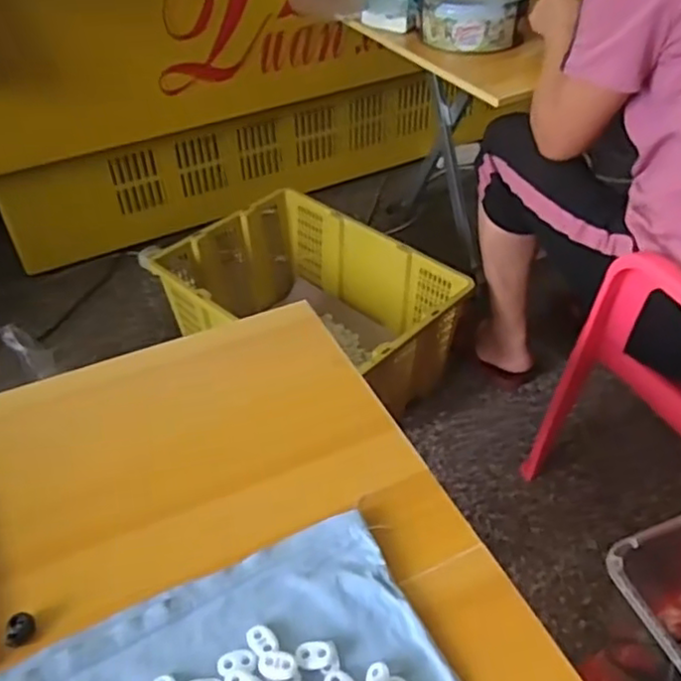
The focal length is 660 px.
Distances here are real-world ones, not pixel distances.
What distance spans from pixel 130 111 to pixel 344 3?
518 millimetres

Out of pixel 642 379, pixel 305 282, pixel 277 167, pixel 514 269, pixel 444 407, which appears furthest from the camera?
pixel 277 167

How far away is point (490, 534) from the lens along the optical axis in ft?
3.670

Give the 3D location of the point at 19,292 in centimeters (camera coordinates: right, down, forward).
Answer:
(-73.0, -10.9, 150.9)

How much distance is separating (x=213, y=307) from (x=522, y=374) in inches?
23.77

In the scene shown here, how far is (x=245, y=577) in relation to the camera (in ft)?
1.423

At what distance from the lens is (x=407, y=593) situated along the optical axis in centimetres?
43.0

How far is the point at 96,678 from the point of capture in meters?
0.390

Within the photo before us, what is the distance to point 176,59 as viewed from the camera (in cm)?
141.5

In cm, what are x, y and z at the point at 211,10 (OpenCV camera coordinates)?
(-26.3, -67.5, 135.7)

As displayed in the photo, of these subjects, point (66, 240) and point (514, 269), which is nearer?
point (514, 269)

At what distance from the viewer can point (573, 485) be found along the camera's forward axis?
3.727ft

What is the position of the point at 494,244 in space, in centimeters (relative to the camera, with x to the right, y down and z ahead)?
(25.8, -16.0, 111.1)

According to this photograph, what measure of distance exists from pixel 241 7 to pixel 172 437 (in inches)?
44.54

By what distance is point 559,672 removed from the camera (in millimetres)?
392

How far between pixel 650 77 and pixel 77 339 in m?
1.182

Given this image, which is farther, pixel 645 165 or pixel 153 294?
pixel 153 294

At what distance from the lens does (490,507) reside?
3.831ft

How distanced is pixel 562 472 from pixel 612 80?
2.186 ft

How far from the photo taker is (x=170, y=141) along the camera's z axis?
1.543 metres

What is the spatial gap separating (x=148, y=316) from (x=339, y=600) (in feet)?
3.747

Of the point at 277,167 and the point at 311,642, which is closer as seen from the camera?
the point at 311,642

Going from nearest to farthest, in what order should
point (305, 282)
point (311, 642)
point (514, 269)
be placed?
1. point (311, 642)
2. point (514, 269)
3. point (305, 282)
